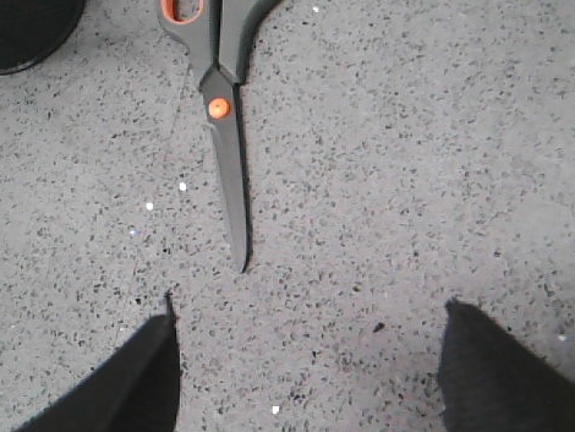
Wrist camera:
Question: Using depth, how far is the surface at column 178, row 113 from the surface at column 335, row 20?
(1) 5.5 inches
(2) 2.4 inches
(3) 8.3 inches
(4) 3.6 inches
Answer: (4) 3.6 inches

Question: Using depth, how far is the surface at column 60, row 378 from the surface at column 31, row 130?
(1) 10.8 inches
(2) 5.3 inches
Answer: (2) 5.3 inches

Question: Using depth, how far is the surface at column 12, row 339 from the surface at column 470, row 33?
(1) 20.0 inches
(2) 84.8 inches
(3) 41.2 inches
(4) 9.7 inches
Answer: (4) 9.7 inches

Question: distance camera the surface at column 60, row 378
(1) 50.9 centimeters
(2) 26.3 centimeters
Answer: (2) 26.3 centimeters

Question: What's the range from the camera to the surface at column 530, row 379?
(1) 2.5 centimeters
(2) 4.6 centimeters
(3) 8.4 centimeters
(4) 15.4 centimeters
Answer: (3) 8.4 centimeters

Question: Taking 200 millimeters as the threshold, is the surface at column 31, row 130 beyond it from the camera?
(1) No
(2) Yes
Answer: (2) Yes

